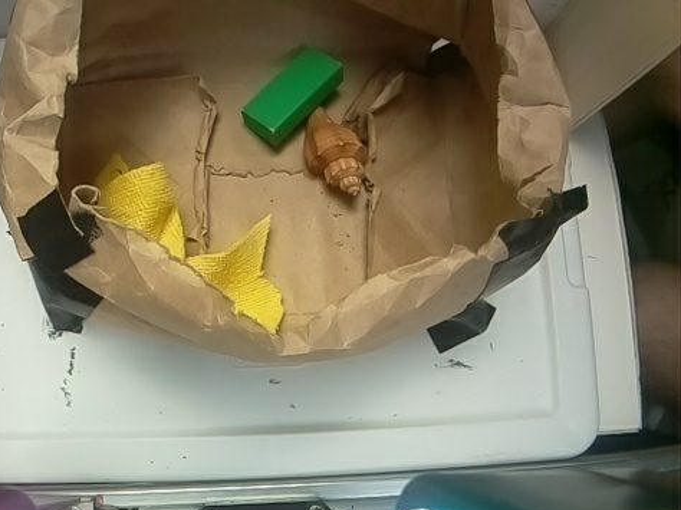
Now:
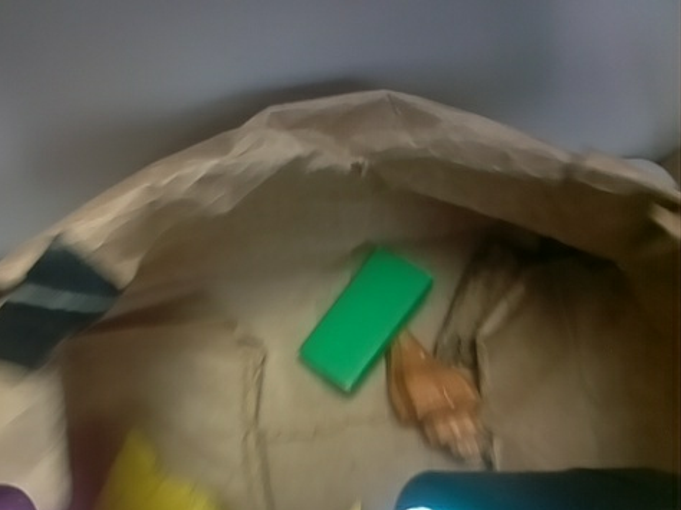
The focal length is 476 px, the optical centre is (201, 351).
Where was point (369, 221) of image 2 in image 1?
[305, 27]
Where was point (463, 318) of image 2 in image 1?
[362, 102]
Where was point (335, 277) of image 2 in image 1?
[276, 67]
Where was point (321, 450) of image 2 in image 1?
[249, 185]
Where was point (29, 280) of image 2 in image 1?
out of view
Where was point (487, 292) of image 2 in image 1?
[380, 85]
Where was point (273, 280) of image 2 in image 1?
[233, 64]
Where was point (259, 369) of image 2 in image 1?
[213, 122]
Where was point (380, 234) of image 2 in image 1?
[312, 40]
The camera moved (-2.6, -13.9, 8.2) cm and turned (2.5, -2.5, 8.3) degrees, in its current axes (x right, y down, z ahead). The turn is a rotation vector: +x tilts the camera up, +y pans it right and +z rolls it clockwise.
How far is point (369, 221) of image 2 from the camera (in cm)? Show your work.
Match in image 1: (305, 27)
Lens distortion: too large to triangulate
Depth ≈ 20.6 cm
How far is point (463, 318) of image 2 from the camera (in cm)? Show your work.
Match in image 1: (362, 102)
Lens distortion: too large to triangulate
Depth ≈ 20.5 cm
